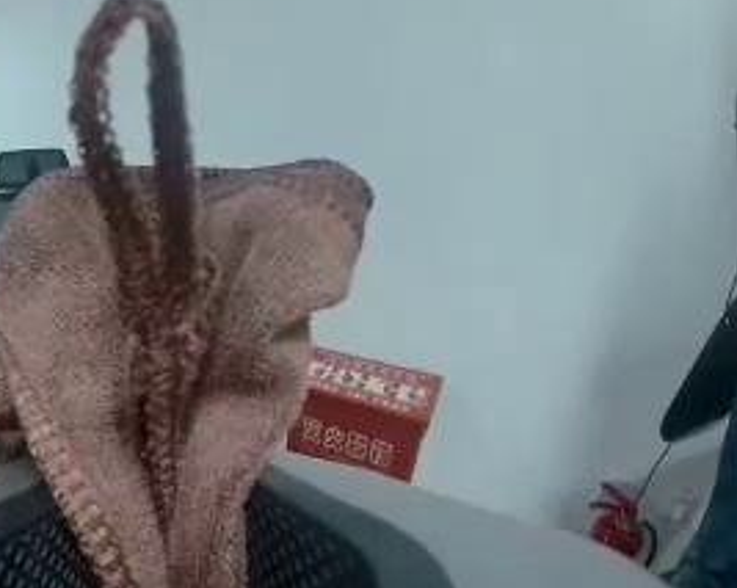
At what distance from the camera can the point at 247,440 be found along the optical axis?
3.32 inches

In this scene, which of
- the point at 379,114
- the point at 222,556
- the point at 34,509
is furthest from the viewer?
the point at 379,114

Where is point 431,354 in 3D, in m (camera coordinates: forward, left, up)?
(1.008, -0.146, -0.137)

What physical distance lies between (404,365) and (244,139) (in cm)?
70.9

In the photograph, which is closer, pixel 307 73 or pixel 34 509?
pixel 34 509

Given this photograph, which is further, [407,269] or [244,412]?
[407,269]

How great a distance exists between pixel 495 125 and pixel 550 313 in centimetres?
39.7

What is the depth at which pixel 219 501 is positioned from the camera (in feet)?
0.257

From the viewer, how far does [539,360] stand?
3.112 ft

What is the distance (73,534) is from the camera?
62 mm

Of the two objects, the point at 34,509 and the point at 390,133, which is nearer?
the point at 34,509

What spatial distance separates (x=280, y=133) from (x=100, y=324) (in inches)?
41.12

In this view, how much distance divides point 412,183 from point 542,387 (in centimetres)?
52.0

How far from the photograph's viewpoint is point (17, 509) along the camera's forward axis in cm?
5.4

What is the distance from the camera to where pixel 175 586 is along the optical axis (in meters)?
0.073

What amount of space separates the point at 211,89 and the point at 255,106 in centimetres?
16.5

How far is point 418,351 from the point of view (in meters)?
1.015

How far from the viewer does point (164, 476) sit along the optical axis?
7.7cm

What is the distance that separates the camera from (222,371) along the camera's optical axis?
3.48 inches

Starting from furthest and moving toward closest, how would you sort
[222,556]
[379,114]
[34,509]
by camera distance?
[379,114] → [222,556] → [34,509]

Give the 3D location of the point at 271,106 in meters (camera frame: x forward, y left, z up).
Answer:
(1.012, 0.224, 0.489)

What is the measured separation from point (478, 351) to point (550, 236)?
28.2 centimetres

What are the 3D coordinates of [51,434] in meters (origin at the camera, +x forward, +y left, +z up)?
(0.064, 0.059, -0.030)
